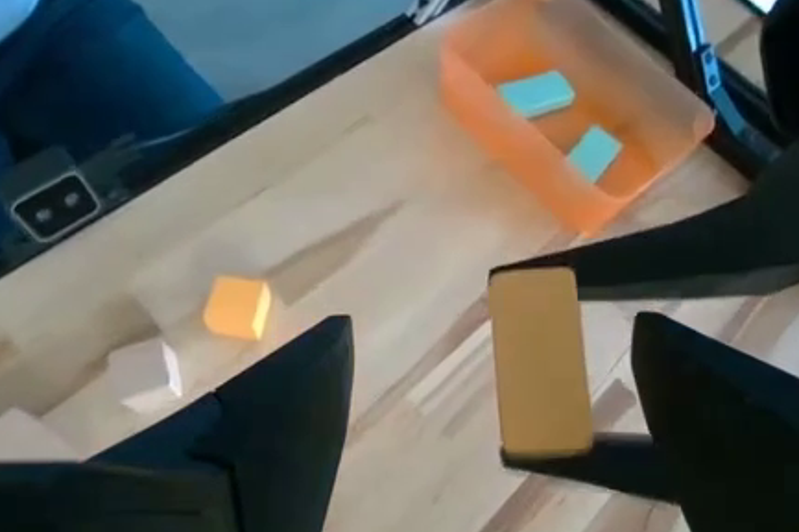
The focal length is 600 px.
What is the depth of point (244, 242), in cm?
40.9
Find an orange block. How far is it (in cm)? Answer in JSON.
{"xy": [238, 298], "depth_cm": 36.2}
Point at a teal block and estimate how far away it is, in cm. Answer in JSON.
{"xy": [537, 95], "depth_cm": 49.2}
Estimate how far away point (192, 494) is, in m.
0.052
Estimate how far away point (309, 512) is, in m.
0.082
